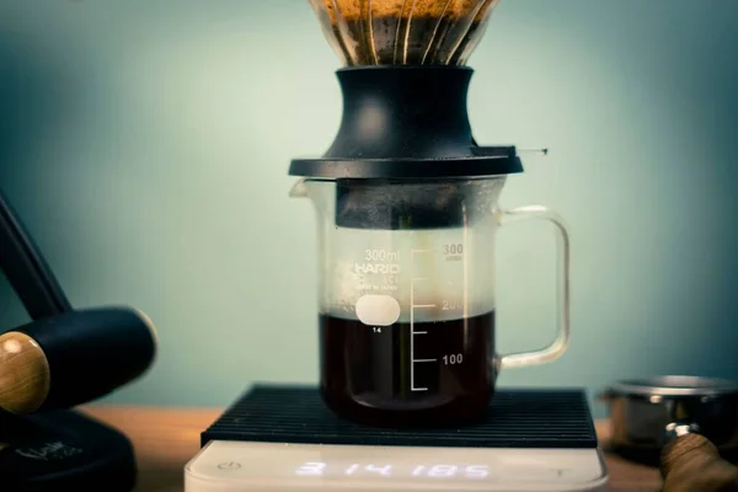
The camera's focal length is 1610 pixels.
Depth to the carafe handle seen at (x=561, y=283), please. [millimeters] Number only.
718
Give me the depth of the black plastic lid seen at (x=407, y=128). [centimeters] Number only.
66.9
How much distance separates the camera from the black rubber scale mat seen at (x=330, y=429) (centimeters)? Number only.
67.7
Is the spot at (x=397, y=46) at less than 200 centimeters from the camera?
Yes
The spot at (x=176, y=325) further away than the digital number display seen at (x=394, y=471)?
Yes
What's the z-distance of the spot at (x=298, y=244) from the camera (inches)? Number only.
33.0
